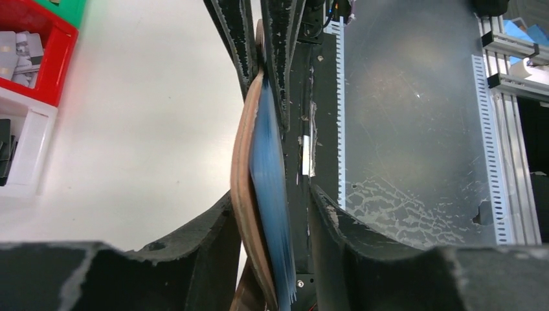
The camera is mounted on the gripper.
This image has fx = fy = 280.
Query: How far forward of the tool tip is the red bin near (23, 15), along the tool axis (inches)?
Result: Close to 11.6 inches.
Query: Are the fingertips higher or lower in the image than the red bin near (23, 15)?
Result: The fingertips are lower in the image.
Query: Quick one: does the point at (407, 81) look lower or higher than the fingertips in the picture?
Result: The point at (407, 81) is higher in the picture.
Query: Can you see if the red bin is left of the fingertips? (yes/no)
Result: yes
